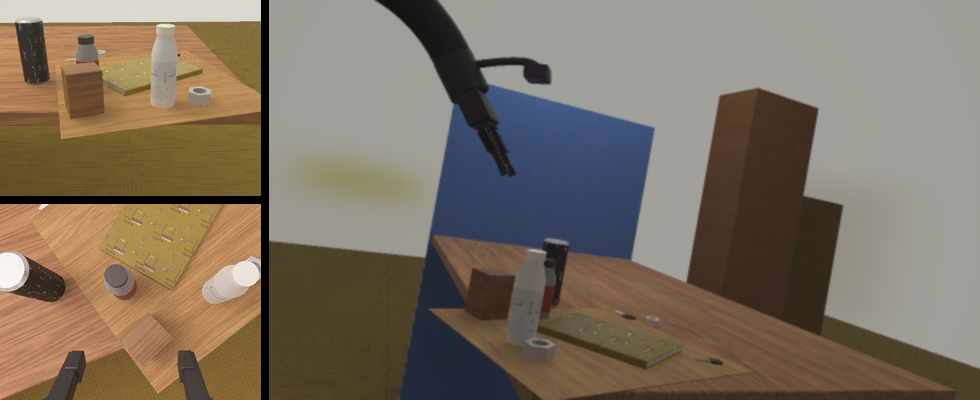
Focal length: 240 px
For the log: distance between the can at [25, 277] and the bottle at [120, 282], in cm? -> 11.8 cm
Estimate depth: the block at [146, 339]. Report lengths in cm. -> 33.1 cm
I need to know which is nearer the camera, the can at [25, 277] or the book at [165, 224]. -> The can
Any idea how far the book at [165, 224] is from the block at [146, 339], in cm? -> 20.9 cm
How far away from the viewer does the bottle at [120, 282] sit, in cm? -> 31.1 cm
